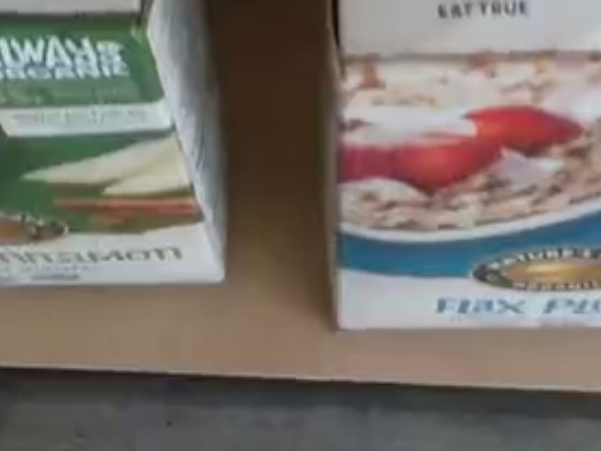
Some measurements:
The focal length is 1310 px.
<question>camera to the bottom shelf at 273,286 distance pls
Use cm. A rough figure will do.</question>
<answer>44 centimetres.</answer>
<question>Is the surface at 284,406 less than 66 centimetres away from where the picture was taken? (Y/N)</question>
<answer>Y.</answer>
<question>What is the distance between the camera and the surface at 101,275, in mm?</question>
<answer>417 millimetres.</answer>
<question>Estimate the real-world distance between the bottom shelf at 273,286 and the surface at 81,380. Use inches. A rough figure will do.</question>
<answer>4 inches.</answer>
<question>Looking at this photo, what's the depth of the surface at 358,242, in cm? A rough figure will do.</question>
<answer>34 centimetres.</answer>
